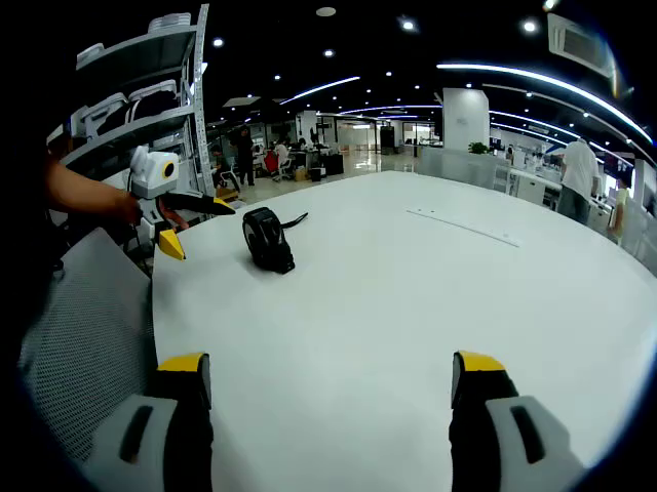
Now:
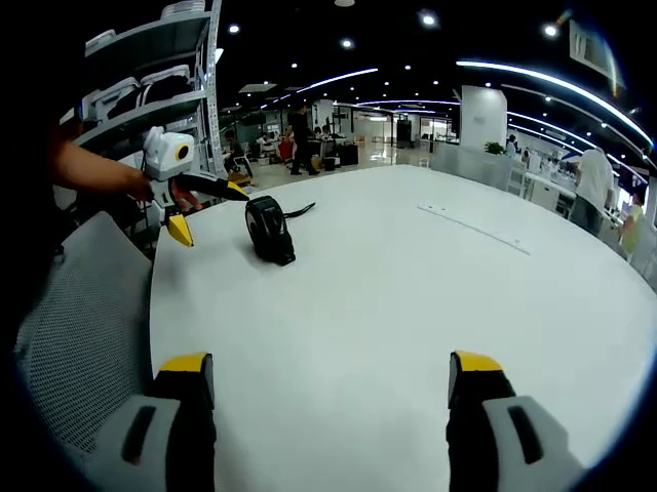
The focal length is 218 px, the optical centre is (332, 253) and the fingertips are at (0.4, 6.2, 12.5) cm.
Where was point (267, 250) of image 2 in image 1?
[266, 260]
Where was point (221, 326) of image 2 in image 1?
[224, 334]
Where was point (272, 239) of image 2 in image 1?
[271, 248]
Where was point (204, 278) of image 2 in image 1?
[202, 290]
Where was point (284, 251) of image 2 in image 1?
[284, 260]
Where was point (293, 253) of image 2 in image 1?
[292, 261]
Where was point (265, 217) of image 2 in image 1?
[264, 228]
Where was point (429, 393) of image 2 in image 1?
[430, 393]
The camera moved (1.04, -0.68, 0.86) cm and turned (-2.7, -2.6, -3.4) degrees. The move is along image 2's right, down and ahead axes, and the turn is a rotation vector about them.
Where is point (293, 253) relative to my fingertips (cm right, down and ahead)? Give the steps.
Match in image 1: (292, 261)
Lens distortion: small
Corrected for the turn = (292, 261) rotated by (2.7, 2.6, 3.4) degrees = (302, 249)
Disparity in x = 302 - 293 = 9 px, too small to triangulate
Estimated depth ≈ 32.0 cm
Right of the camera = (x - centre x) × depth / focal length = (293 - 332) × 32.0 / 218 = -5.7 cm
Down from the camera = (y - centre y) × depth / focal length = (253 - 253) × 32.0 / 218 = 0.0 cm
Offset = (right, down, depth) - fingertips = (-5.7, 0.0, 32.0) - (0.4, 6.2, 12.5) = (-6.1, -6.2, 19.5) cm
Between the fingers? no
